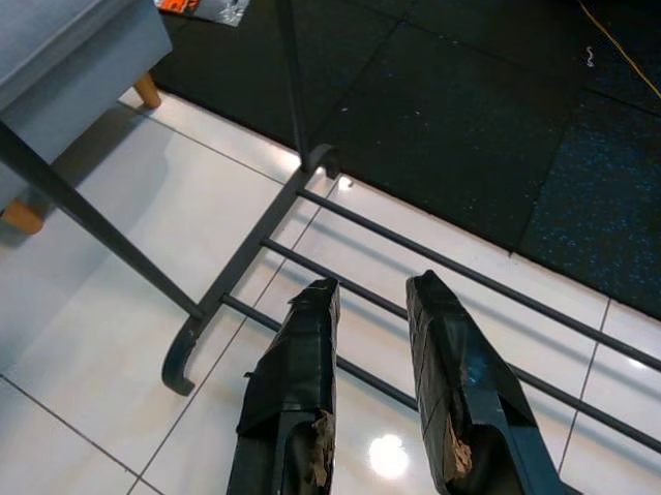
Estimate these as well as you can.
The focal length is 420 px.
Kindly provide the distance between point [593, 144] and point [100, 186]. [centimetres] About 96.8 centimetres apart.
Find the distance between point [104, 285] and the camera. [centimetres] Looks like 74.9 centimetres.
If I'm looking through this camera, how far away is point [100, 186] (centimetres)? 83.5 centimetres from the camera.
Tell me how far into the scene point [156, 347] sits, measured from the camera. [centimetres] The camera is 69.3 centimetres from point [156, 347].
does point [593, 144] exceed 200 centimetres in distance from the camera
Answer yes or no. no
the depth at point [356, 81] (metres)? Close to 0.856 metres.
